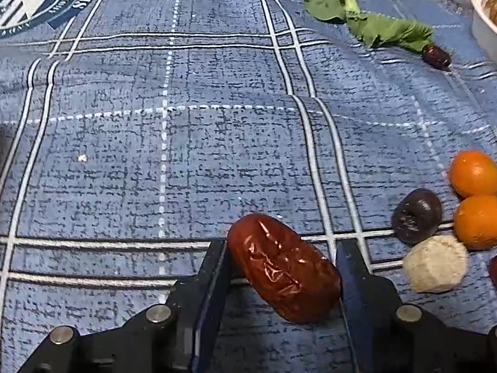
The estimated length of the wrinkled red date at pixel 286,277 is 4.6cm.
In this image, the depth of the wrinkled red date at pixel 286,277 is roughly 10.4cm.
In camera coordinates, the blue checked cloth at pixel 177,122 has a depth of 16.1cm.
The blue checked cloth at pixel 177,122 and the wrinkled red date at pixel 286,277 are 9.7cm apart.
